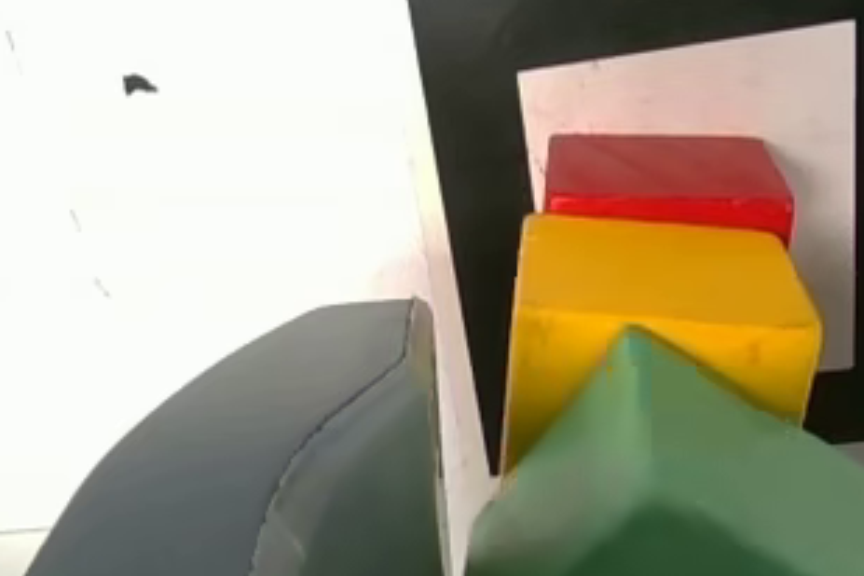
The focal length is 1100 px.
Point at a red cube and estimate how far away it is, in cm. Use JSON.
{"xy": [672, 180], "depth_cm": 18.4}
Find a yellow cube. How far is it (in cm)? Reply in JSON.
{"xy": [717, 292], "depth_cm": 15.4}
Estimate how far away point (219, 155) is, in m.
0.22
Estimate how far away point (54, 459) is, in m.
0.26
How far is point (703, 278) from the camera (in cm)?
15.8
